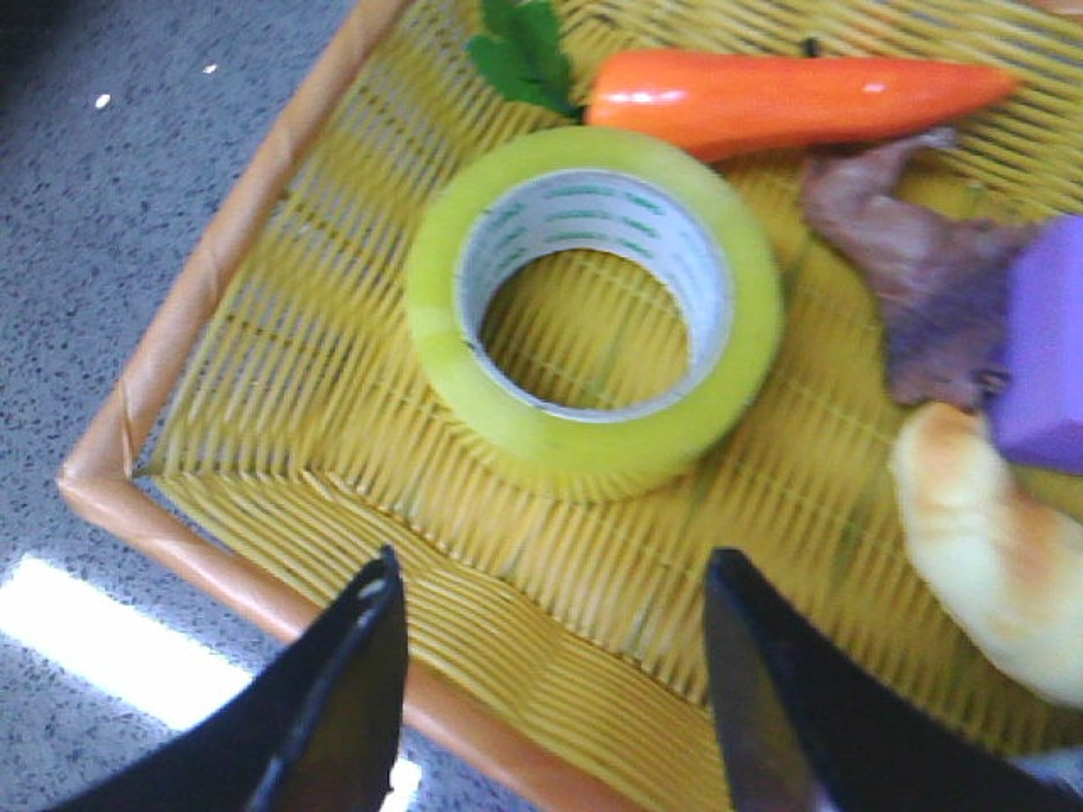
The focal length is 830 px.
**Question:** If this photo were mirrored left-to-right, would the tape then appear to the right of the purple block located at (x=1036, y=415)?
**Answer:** yes

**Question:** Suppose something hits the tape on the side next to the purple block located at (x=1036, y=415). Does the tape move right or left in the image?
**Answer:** left

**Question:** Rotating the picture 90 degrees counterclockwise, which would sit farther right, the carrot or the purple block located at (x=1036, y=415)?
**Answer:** the purple block

